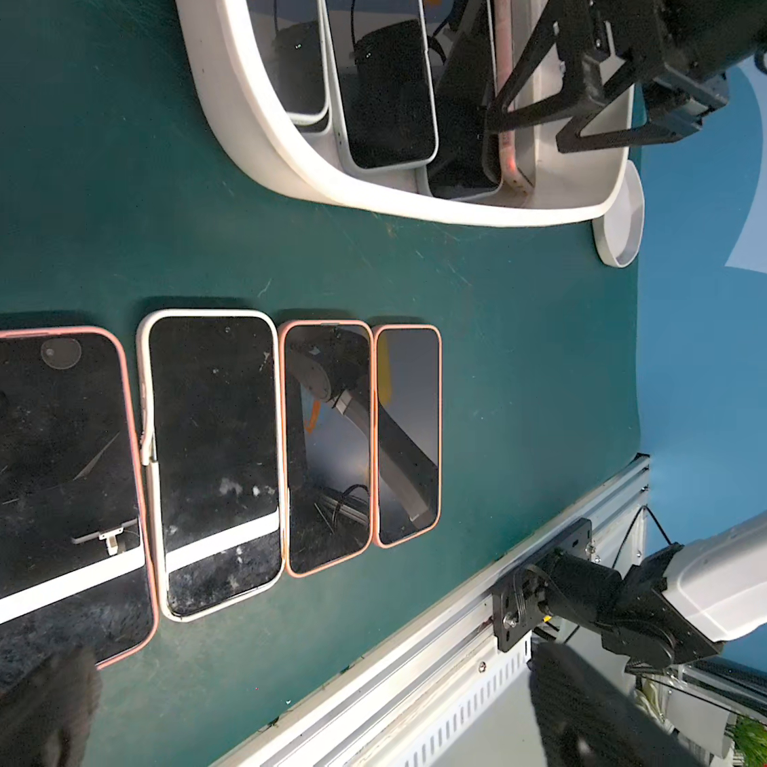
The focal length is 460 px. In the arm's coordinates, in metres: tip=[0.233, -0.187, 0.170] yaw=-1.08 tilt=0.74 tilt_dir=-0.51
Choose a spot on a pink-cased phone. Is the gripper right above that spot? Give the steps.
Pink-cased phone: at (63, 330)
Spot straight below the gripper: (118, 474)
Gap right in the picture ≈ -0.021 m
Gap up in the picture ≈ 0.063 m
Picture right, in the arm's axes = (cos(yaw), sin(yaw)) = (cos(-1.08), sin(-1.08)) = (0.471, -0.882)
Picture up, in the arm's axes = (-sin(yaw), cos(yaw)) = (0.882, 0.471)
Move = gap right × picture right + gap up × picture up = -0.021 × (0.471, -0.882) + 0.063 × (0.882, 0.471) = (0.046, 0.048) m
Target = tip + move = (0.233, -0.187) + (0.046, 0.048) = (0.279, -0.139) m
Length of the move = √(0.046² + 0.048²) = 0.066 m
Lined up (within 0.02 m)? 0.066 ≥ 0.02, so no
